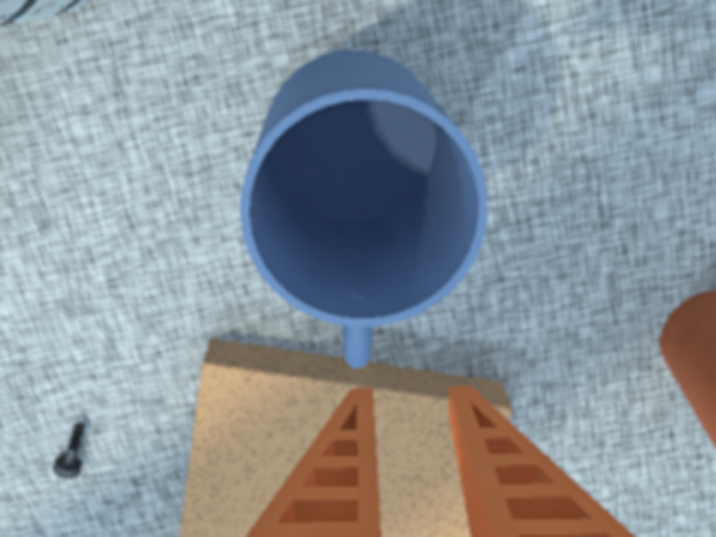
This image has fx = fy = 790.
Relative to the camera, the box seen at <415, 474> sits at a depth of 400 mm.
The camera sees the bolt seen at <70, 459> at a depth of 409 mm.
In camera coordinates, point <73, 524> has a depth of 436 mm.
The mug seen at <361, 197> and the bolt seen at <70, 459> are 203 mm apart.
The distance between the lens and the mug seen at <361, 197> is 370 mm.
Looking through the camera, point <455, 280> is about 270 mm away.
